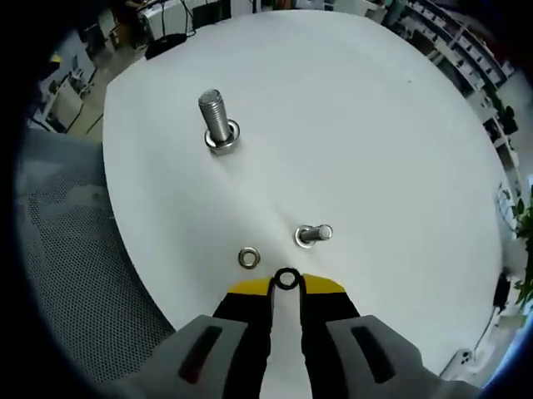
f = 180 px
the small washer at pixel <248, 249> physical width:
2 cm
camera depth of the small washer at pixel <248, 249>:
15 cm
